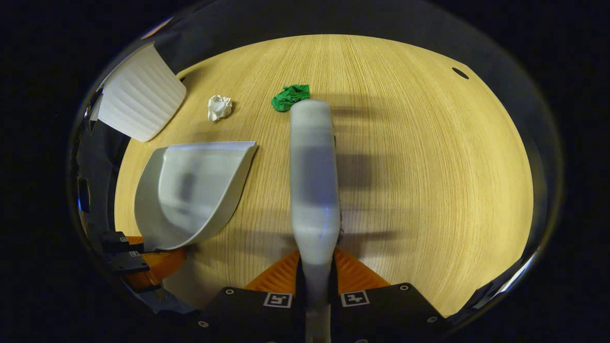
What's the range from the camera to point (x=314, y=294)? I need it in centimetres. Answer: about 8.8 centimetres
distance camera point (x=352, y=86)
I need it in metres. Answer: about 0.193 metres
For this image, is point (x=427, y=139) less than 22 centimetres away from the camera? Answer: yep
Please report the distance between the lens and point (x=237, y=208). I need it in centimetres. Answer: about 16.6 centimetres
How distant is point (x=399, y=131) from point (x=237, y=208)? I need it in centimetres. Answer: about 20.7 centimetres
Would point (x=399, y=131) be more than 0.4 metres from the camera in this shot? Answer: nope
